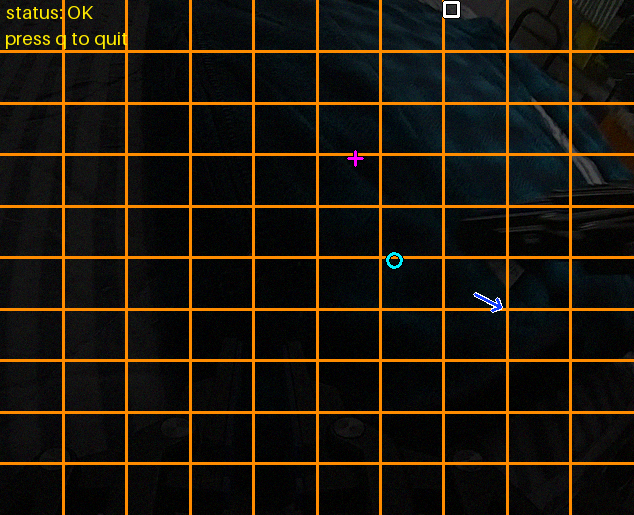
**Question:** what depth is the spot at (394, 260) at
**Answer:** 156 mm

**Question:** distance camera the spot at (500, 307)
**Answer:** 170 mm

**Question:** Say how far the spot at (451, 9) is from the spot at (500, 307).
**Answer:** 688 mm

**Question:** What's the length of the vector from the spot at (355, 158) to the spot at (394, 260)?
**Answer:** 52 mm

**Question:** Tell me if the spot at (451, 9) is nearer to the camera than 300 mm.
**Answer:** Nope

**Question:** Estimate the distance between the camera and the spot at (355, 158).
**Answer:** 176 mm

